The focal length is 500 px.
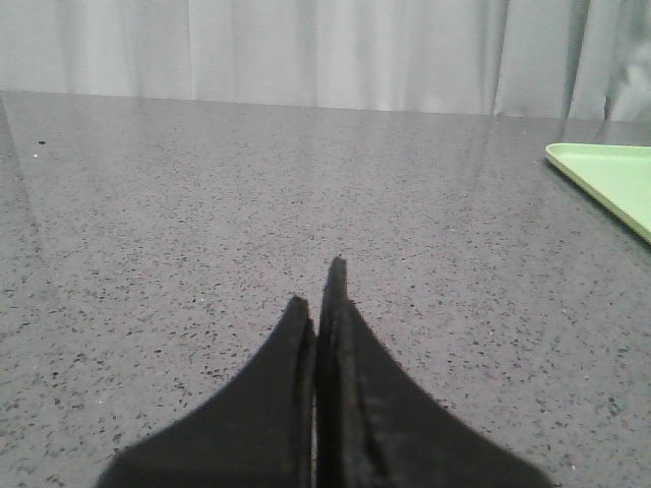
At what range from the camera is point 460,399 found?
21.2cm

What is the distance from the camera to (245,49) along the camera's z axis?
710mm

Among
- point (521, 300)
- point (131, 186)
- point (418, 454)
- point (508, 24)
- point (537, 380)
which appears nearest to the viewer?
point (418, 454)

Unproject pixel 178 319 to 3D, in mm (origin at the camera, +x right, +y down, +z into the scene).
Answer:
(-76, 50, 256)

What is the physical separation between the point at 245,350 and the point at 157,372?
0.04m

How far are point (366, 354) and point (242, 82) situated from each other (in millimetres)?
691

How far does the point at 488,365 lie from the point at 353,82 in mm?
570

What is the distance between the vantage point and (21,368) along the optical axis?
0.22 metres

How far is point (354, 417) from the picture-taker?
7.3 cm

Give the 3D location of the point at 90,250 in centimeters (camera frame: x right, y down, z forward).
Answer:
(-14.9, 1.8, 31.7)

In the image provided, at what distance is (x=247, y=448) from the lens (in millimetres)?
61

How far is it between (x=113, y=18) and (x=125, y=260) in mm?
520

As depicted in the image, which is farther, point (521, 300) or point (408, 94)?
point (408, 94)

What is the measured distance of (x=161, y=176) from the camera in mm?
445

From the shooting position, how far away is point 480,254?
332 mm

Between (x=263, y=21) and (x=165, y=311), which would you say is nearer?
(x=165, y=311)

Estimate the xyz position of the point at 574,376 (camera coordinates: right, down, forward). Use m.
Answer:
(0.112, 0.070, 0.228)

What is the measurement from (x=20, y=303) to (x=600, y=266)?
0.34m

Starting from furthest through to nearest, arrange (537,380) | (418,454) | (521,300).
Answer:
1. (521,300)
2. (537,380)
3. (418,454)

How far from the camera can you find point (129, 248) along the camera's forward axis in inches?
12.68

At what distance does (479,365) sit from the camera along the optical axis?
232 mm

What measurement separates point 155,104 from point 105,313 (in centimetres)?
52.5

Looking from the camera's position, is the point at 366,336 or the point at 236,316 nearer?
the point at 366,336
